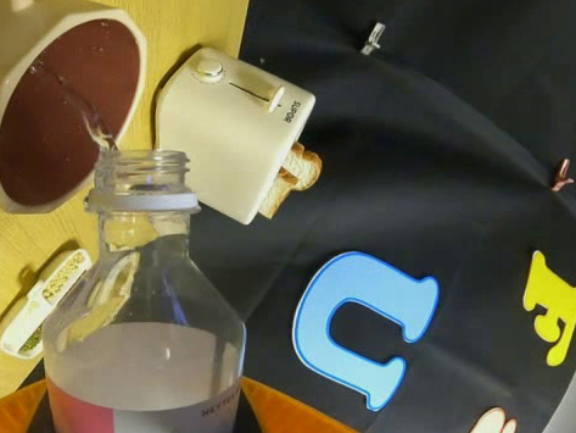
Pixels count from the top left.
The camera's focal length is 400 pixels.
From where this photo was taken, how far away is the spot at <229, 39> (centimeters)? About 54.6cm from the camera.
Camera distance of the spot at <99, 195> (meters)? Its depth is about 0.096m.
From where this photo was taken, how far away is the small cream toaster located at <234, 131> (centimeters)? Around 40.1cm.
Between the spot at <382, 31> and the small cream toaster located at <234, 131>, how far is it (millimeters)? ~786mm
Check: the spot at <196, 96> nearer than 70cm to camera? yes
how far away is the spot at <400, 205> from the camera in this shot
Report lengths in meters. It's 0.882m away.
